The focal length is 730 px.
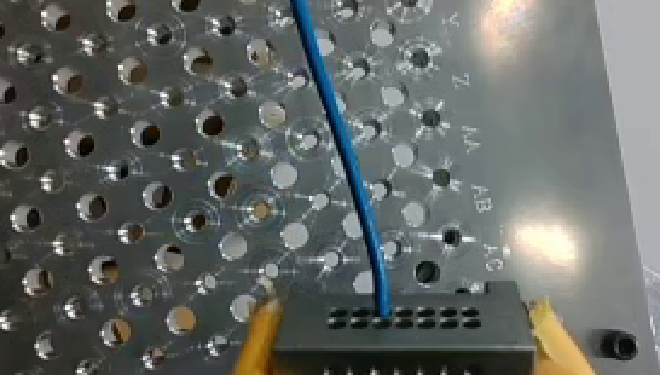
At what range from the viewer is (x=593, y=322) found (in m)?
0.235

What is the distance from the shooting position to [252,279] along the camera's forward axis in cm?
23.5

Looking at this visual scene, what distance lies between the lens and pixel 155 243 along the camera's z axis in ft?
0.771

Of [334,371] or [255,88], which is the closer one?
[334,371]

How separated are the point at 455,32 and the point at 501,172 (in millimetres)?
49

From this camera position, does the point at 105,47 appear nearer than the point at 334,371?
No

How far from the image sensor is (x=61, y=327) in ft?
0.765

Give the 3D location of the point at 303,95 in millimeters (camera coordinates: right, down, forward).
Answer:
(-8, -30, 238)

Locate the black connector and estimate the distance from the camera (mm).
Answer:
[409,356], 116 mm

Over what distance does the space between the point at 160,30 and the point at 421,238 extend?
107mm

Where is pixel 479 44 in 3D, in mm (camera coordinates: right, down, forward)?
(50, -47, 241)

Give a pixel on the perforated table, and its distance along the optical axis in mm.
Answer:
[32,158], 236 mm

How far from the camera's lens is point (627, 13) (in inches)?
10.21

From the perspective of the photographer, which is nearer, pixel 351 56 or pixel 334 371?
pixel 334 371

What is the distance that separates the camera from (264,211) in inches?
9.32

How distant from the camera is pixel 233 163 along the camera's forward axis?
0.237 metres

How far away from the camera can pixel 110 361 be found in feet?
0.763

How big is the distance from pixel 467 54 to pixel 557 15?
0.109 feet

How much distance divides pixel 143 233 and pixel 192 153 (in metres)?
0.029
